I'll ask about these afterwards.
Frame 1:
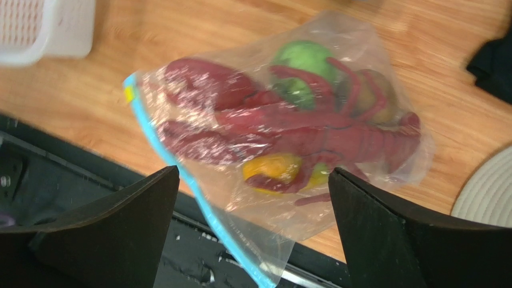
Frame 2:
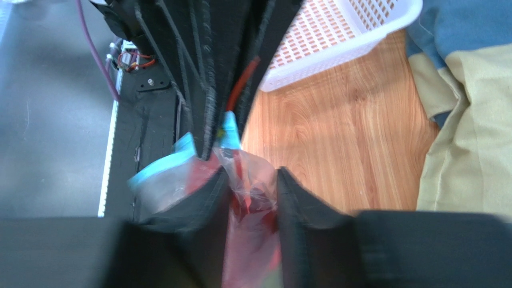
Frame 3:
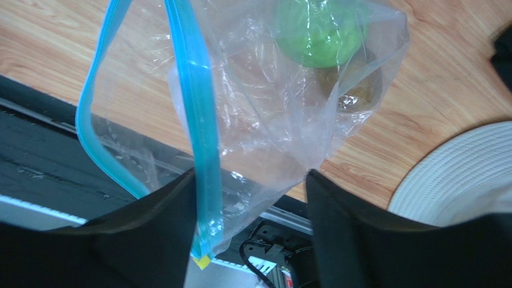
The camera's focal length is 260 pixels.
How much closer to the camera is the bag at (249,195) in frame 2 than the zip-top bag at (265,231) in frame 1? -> 15.5 cm
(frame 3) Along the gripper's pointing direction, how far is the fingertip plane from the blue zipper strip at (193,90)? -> 0.5 cm
